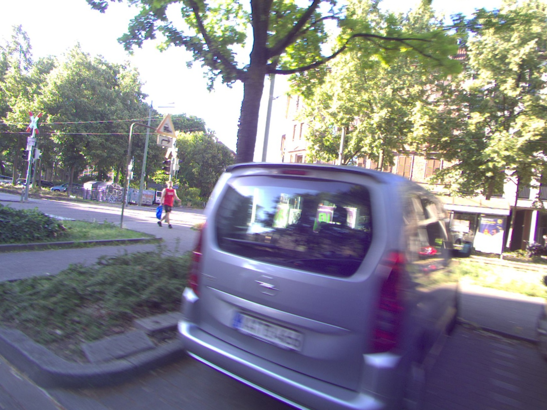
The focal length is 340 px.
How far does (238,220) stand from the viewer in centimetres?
258

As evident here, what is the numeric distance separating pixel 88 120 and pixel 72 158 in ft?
14.0

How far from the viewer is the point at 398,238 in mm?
1900

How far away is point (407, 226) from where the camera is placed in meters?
1.94

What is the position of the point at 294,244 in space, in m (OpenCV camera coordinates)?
(0.13, 0.24, 2.11)

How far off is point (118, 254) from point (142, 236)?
101 inches

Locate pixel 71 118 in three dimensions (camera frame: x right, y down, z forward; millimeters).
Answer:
(-18857, -7809, 33042)

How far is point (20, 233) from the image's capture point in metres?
7.19

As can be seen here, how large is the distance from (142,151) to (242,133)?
35.5m

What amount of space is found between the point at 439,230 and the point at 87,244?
7635mm

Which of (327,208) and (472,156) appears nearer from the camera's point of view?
(327,208)

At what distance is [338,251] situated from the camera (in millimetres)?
2132

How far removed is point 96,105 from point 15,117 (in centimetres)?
919

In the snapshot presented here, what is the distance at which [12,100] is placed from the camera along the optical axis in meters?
38.8

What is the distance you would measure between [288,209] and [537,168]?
2547cm

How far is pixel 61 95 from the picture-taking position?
103 ft

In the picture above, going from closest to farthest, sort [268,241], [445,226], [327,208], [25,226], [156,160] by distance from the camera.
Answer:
1. [327,208]
2. [268,241]
3. [445,226]
4. [25,226]
5. [156,160]

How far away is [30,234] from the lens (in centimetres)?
729

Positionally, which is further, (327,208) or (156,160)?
(156,160)

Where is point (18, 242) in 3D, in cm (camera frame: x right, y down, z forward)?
(-505, 73, 702)

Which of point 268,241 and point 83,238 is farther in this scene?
point 83,238

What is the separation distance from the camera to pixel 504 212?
1644 centimetres

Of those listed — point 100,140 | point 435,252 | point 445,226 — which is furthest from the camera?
point 100,140
